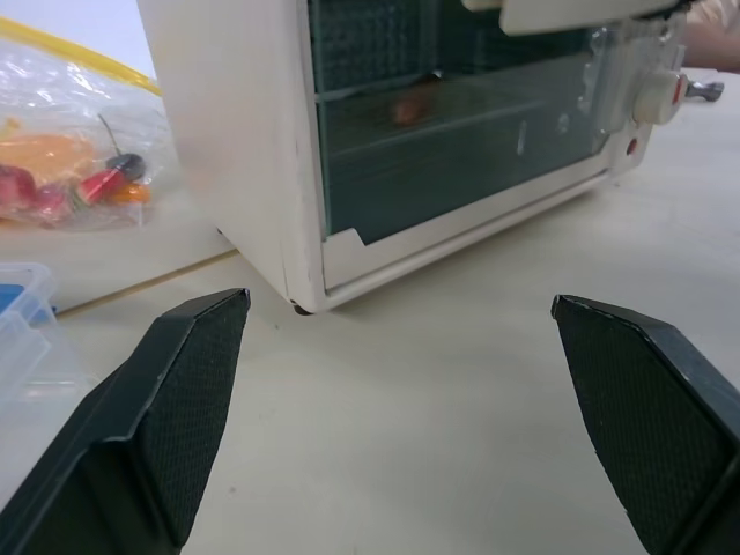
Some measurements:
Along the viewing direction, how far away is the point at (618, 98)?
Estimated at 0.307 m.
Farther one, the point at (650, 347) or the point at (21, 111)?
The point at (21, 111) is farther.
How much distance separates the camera from the point at (90, 231)?
Close to 0.387 m.
Is the point at (228, 294) more in the foreground than the point at (701, 441)? Answer yes or no.
no
what is distance of the point at (135, 378) to the camera
Depth: 0.063 m.
How far from the point at (21, 111) is the point at (618, 98)?
About 0.446 m apart.
Say how far the point at (650, 347) is from the point at (701, 441).
It's about 0.015 m.
